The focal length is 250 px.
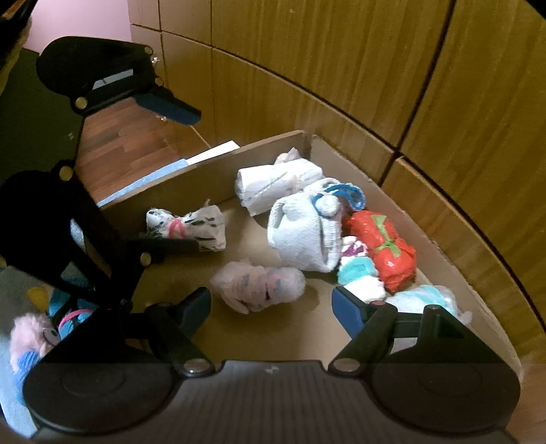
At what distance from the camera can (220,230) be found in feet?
0.620

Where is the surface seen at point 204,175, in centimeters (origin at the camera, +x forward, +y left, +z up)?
(19.8, 5.2, 4.8)

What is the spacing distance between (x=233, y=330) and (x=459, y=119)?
0.208 m

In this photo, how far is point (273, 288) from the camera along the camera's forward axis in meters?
0.160

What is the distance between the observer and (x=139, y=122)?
1291 mm

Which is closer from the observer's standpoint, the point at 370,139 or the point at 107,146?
the point at 370,139

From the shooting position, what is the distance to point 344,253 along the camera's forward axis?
0.625 ft

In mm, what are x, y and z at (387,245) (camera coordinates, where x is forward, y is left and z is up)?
(191, -95, -8)

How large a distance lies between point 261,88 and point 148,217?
0.650ft

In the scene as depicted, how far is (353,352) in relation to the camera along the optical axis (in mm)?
64

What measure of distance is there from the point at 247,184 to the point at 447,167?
0.145 m

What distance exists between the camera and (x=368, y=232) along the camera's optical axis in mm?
195

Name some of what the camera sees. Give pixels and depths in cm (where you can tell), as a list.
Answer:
- white roll [276,186]: 19.3 cm
- wooden panel wall [375,68]: 14.4 cm
- wooden floor [126,150]: 114.3 cm
- cardboard box [211,174]: 20.1 cm
- red band [174,229]

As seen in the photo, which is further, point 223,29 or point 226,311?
point 223,29

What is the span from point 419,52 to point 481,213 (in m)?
0.114

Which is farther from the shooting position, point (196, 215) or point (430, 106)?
point (196, 215)

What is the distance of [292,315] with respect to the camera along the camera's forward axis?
18.0 cm

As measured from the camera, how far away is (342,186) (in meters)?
0.196
